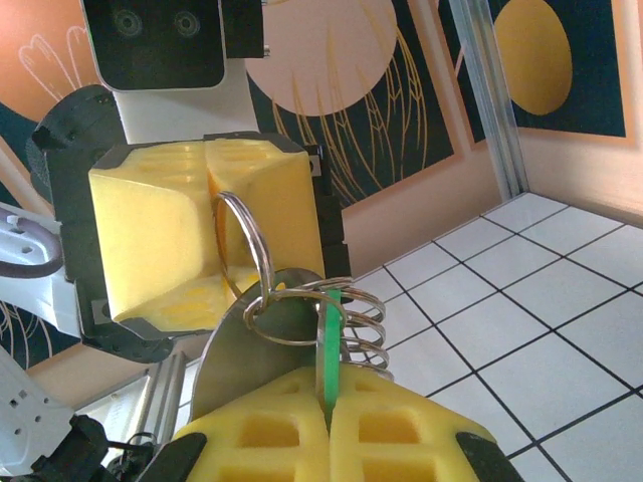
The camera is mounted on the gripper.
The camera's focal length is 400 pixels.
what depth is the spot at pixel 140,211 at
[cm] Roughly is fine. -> The depth is 8 centimetres.
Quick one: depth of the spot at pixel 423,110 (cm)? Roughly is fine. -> Somewhere near 70 centimetres.
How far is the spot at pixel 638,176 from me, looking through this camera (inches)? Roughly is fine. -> The spot at pixel 638,176 sits about 20 inches away.
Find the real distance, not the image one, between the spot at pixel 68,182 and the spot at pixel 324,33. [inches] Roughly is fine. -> Estimated: 24 inches.
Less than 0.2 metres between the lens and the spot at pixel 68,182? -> Yep.
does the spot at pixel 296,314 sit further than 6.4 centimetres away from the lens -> Yep.
